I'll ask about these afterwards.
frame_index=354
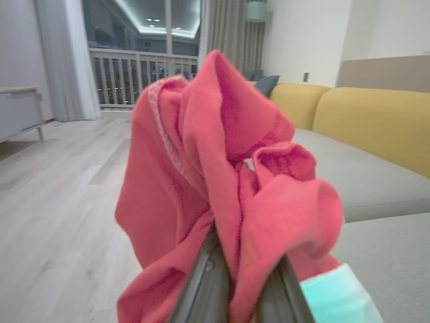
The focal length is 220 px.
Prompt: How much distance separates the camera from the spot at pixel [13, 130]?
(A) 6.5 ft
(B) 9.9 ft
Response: A

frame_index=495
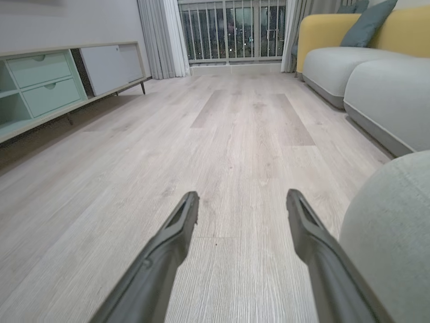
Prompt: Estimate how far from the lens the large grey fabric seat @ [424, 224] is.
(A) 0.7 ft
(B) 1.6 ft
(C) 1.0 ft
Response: A

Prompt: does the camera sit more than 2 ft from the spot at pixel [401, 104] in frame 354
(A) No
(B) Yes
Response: B

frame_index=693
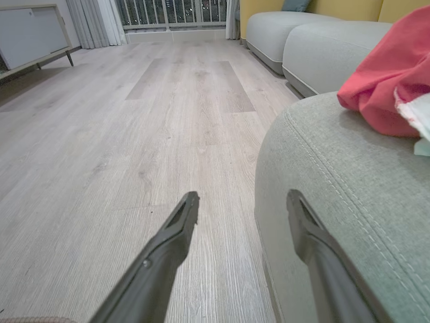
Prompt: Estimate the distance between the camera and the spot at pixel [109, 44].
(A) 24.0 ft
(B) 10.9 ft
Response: B

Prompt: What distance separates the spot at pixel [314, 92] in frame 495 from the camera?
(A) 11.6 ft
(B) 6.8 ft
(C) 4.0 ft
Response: B

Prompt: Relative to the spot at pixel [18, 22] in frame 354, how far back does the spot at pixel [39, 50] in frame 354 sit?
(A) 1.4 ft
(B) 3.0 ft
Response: A

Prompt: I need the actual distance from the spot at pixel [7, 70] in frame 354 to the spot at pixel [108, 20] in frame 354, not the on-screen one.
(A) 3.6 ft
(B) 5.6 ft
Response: B

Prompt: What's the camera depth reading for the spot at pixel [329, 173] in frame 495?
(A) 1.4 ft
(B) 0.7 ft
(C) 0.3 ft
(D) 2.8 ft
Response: D

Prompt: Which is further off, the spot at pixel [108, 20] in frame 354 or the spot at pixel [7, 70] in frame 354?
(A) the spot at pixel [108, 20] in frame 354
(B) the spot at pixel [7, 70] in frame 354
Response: A

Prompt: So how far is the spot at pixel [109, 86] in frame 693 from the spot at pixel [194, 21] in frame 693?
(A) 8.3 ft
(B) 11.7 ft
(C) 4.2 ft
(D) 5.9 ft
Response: A

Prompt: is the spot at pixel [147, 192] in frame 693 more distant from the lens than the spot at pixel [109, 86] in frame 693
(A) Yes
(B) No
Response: B

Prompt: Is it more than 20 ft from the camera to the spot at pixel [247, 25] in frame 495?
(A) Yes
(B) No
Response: B

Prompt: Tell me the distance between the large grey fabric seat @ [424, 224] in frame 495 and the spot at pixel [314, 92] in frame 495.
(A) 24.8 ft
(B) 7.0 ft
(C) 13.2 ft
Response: B

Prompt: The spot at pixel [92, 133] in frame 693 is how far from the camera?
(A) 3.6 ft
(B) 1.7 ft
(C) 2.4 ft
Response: A

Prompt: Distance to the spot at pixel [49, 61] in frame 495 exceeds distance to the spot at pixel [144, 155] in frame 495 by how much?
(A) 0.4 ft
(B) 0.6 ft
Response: B

